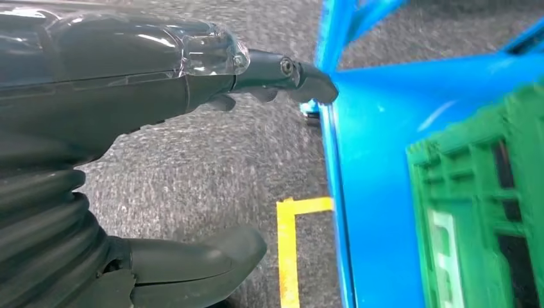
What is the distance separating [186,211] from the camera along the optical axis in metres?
0.81

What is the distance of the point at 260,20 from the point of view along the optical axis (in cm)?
94.8

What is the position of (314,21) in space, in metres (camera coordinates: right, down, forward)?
(0.142, -0.470, 0.957)

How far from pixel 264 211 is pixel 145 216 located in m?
0.35

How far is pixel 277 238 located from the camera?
2.595 feet

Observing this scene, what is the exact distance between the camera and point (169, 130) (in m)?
0.85

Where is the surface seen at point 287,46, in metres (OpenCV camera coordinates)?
(0.049, -0.369, 0.927)

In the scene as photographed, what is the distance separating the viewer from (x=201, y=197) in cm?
81.8

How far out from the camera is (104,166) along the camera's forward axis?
85.0 cm

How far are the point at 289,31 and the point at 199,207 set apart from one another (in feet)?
2.13

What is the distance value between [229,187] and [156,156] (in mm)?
247

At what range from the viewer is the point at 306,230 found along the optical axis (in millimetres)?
796

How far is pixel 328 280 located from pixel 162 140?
63.7cm

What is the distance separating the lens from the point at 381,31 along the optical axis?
3.084ft

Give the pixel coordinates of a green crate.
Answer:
(475, 212)
